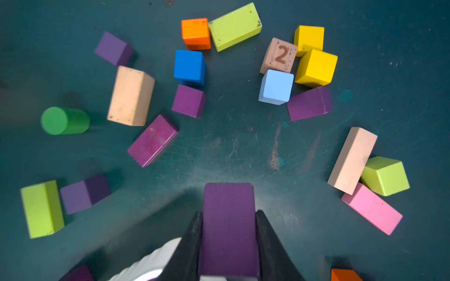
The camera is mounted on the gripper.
which way does the small purple brick seen at (x=160, y=133) need to move to get to the natural-wood block seen at (x=282, y=51)? left or right?
Answer:
right
Taking the wooden block seen at (x=360, y=142) as the fixed target, in which direction, right or left, must the light blue cube seen at (x=277, y=83) travel within the frame?
Answer:
right
Compared to the light blue cube seen at (x=277, y=83), is the wooden block seen at (x=360, y=142) down or up on screen?
Answer:
down
In this photo, would you say the small purple brick seen at (x=160, y=133) is down or up from the natural-wood block seen at (x=282, y=51)?
Answer:
down
